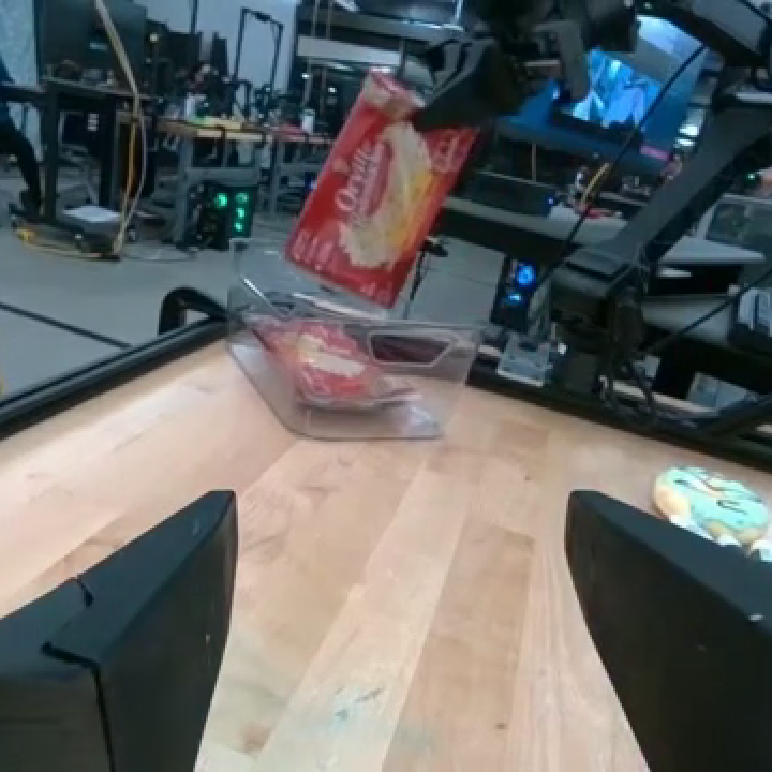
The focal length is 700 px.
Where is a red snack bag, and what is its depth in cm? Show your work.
Location: (389, 172)
Opposite edges: (336, 284), (412, 127)
Size in pixels = √((412 - 336)² + (284 - 127)²) = 174 px
True size ≈ 13.2 cm
Depth = focal length · true size / size in pixels = 700 · 13.2 / 174 = 53.1 cm
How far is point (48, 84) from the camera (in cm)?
429.8
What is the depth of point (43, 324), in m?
3.128
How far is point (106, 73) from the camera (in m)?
4.446
